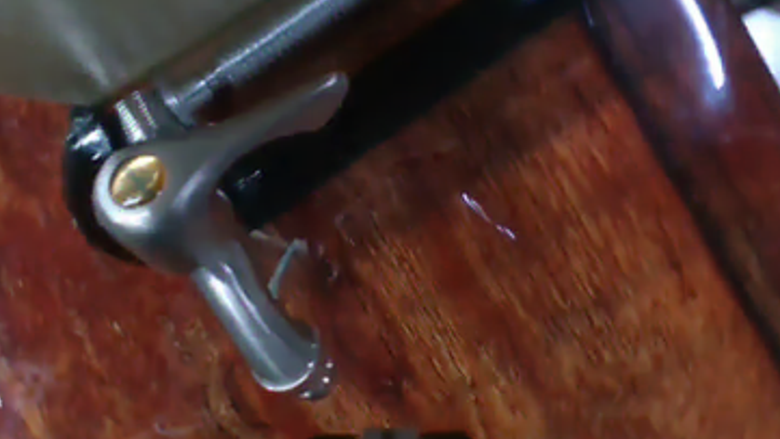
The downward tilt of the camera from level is 86°.
